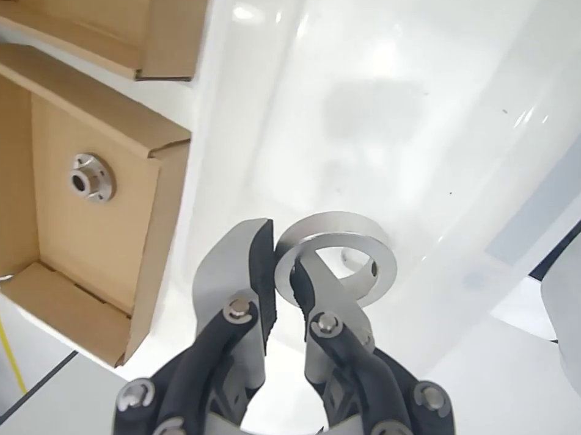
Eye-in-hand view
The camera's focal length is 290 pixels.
the metal flanged bushing seen at column 91, row 181 - width (millimetres) = 45
the metal flanged bushing seen at column 91, row 181 distance to camera (millimetres) = 303
